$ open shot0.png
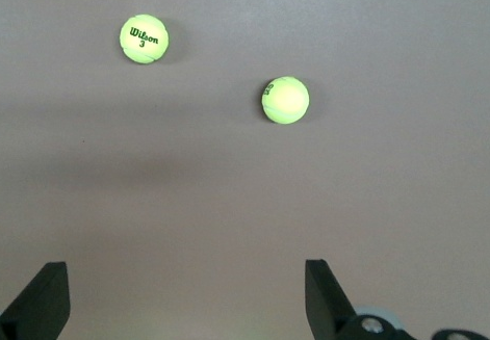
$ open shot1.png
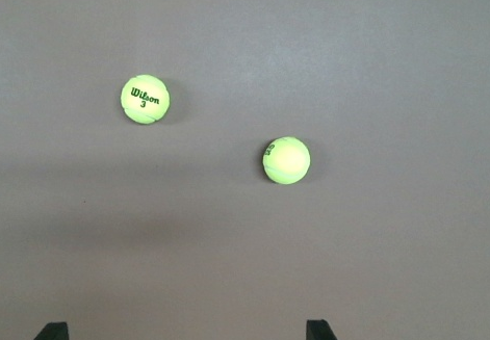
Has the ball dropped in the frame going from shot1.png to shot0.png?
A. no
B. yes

A.

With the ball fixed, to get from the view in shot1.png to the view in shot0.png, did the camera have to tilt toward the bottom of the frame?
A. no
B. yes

B.

